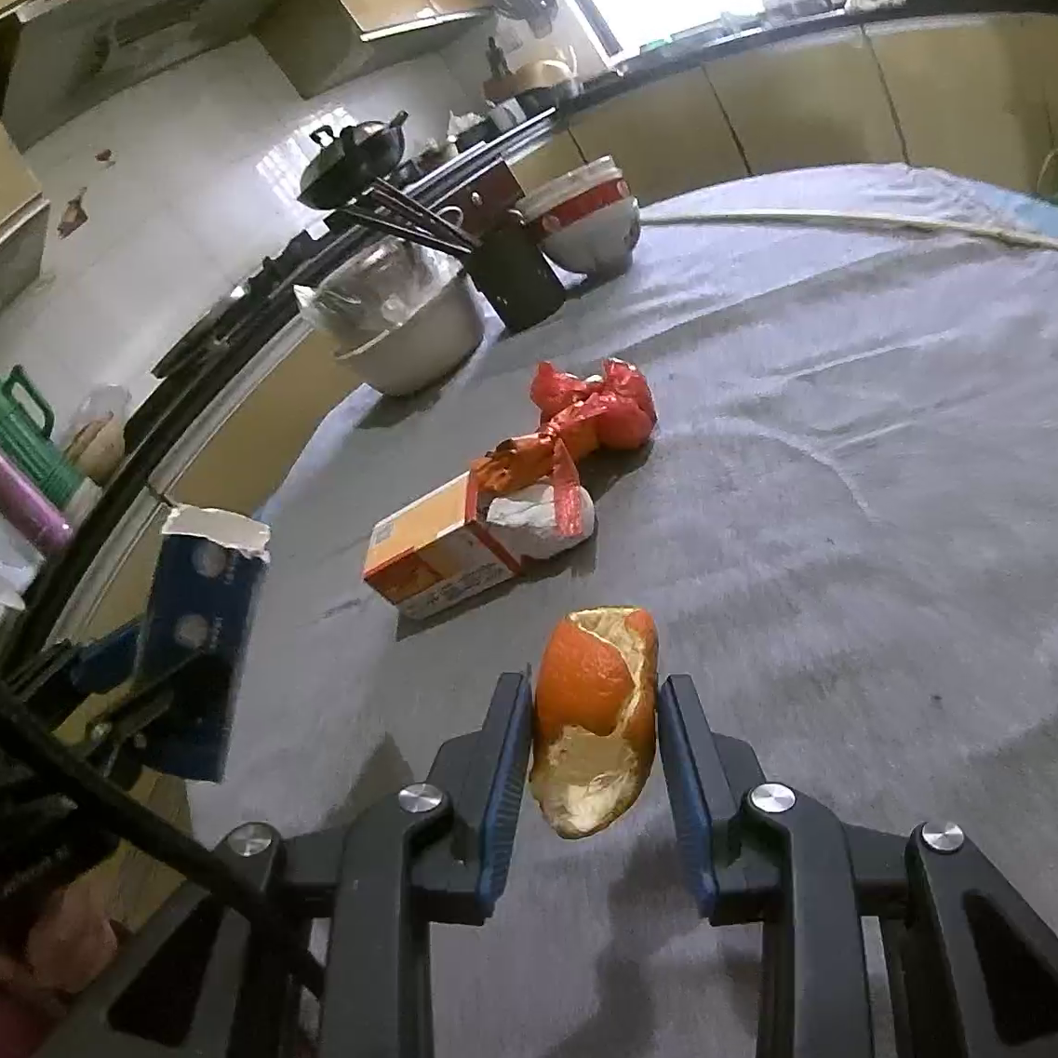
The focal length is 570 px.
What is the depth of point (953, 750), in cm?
15.1
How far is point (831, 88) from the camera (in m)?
0.966
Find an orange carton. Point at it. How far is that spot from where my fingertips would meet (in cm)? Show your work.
Where the fingertips would meet: at (591, 697), depth ≈ 12.9 cm
Orange carton: at (431, 556), depth ≈ 29.5 cm
Ahead = object depth − fingertip depth = 29.5 − 12.9 = 16.6 cm
Right of the fingertips ≈ -8.3 cm
Down from the fingertips ≈ -2.7 cm
Straight-line distance = √(ahead² + right² + down²) = √(16.6² + (-8.3)² + (-2.7)²) = 18.8 cm
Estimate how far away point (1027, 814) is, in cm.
12.2
